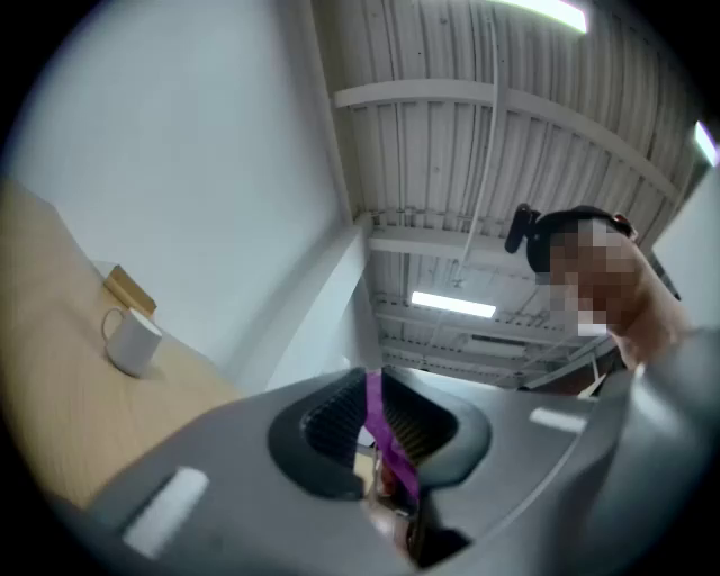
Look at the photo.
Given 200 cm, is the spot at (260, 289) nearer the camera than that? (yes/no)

yes

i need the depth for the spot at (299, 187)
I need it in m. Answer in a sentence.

Along the camera's viewing axis, the spot at (299, 187) is 1.147 m out.

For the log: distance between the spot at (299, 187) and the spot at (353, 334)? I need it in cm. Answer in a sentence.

The vector from the spot at (299, 187) to the spot at (353, 334) has a length of 227.9 cm.

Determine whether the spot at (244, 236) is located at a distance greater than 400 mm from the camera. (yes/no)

yes

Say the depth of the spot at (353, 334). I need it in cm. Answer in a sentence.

The spot at (353, 334) has a depth from the camera of 275.8 cm.

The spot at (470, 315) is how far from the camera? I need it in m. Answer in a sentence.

From where the picture was taken, the spot at (470, 315) is about 2.988 m away.

